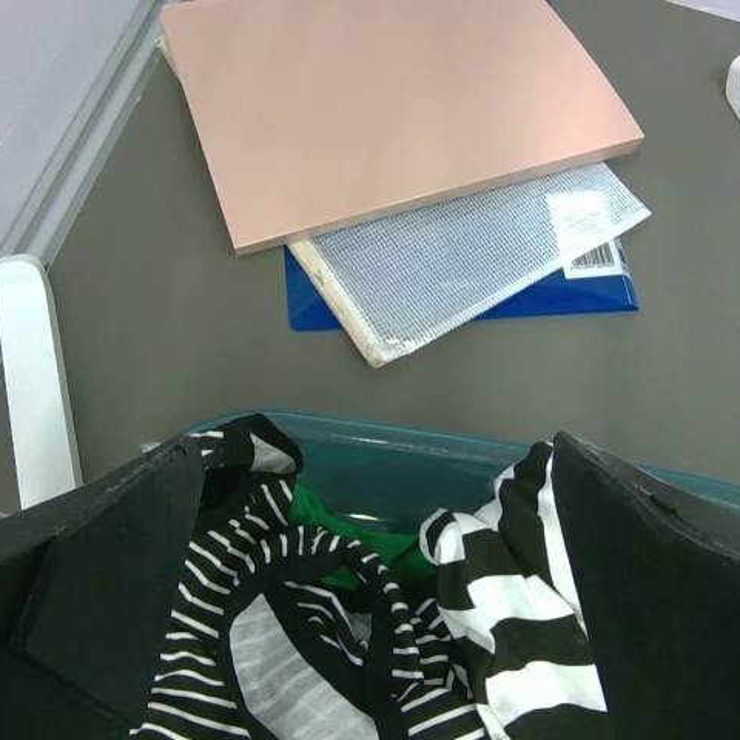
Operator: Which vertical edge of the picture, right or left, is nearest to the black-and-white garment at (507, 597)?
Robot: right
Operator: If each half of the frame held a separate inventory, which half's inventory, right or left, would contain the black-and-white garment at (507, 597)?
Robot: right
